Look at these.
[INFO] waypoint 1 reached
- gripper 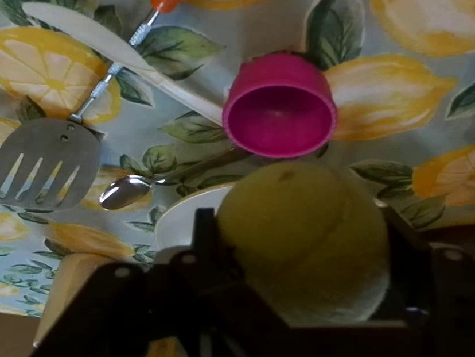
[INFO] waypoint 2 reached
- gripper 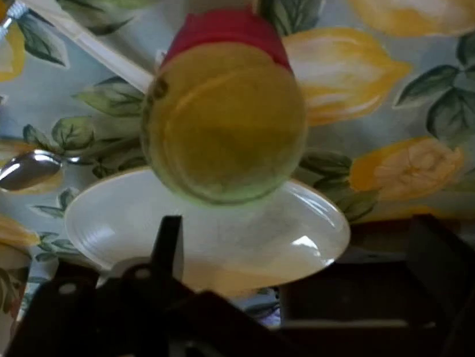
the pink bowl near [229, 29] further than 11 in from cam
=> No.
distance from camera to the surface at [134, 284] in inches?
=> 4.3 in.
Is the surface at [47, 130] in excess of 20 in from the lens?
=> No.
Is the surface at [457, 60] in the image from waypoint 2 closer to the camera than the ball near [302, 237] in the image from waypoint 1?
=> No.
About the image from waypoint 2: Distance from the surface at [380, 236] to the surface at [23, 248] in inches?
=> 13.3 in.
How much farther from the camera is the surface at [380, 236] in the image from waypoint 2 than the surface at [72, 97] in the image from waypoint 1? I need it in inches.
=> 3.2 in.
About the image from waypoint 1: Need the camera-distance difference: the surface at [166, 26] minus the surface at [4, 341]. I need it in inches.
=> -43.4 in.
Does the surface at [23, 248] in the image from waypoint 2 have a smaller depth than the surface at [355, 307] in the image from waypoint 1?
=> No.
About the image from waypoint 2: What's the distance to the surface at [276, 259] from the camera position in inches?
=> 15.0 in.
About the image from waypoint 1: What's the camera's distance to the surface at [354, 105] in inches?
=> 9.9 in.
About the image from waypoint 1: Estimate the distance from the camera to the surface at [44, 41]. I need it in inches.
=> 9.0 in.
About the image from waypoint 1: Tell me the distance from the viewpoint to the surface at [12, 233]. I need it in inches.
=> 17.3 in.
